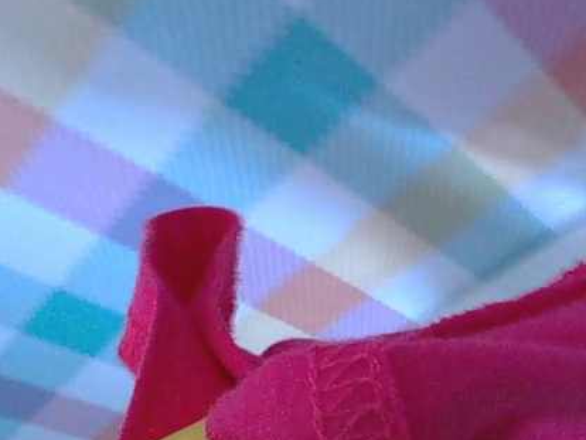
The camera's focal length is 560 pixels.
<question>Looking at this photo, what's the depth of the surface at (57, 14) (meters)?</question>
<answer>0.359 m</answer>
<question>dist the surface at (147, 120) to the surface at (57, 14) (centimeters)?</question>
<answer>9.5 cm</answer>
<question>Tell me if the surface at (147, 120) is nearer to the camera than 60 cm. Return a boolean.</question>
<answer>true</answer>
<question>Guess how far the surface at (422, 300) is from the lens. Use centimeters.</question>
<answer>59.8 cm</answer>
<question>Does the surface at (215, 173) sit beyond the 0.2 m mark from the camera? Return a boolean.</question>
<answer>true</answer>
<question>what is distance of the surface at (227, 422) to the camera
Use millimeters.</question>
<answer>71 mm</answer>
